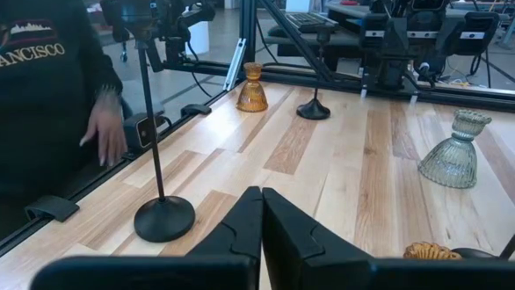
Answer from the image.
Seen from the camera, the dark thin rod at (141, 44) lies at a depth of 218 millimeters.
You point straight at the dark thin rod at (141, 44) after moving 82 millimeters to the left and 55 millimeters up.
